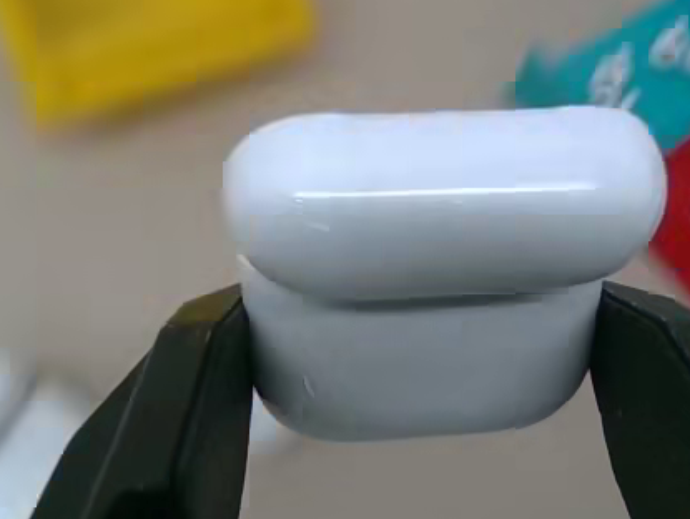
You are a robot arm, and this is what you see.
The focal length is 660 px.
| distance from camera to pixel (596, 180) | 7cm |
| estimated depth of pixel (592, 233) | 7cm |
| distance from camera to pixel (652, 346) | 8cm |
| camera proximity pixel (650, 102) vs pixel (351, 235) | Pixel (351, 235) |
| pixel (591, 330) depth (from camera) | 9cm |
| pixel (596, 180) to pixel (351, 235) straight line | 3cm |
